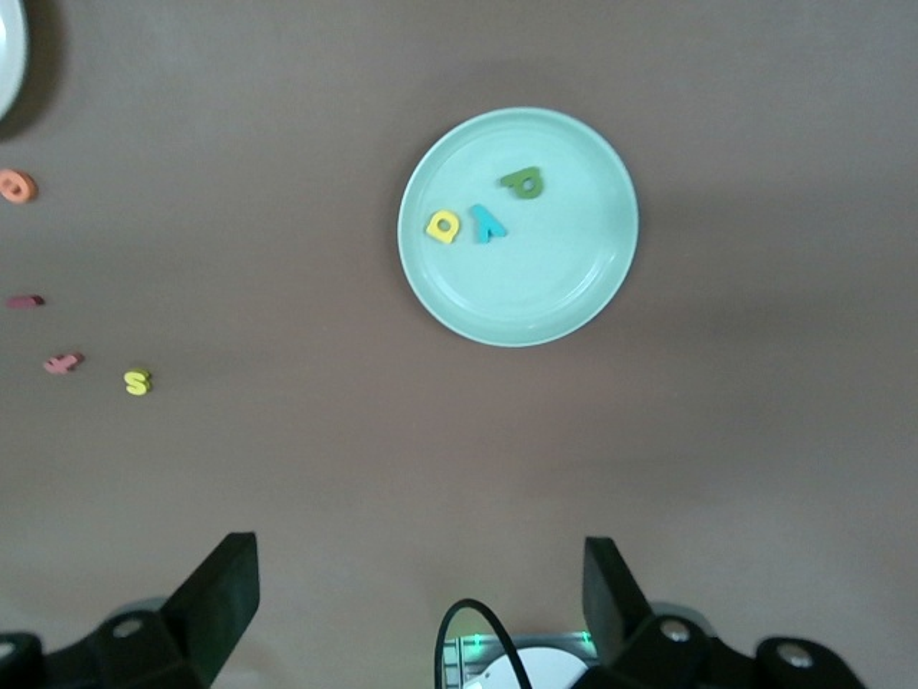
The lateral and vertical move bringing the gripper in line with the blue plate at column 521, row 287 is 0.067 m to the right and 0.073 m up.
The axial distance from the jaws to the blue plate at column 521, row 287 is 0.346 m.
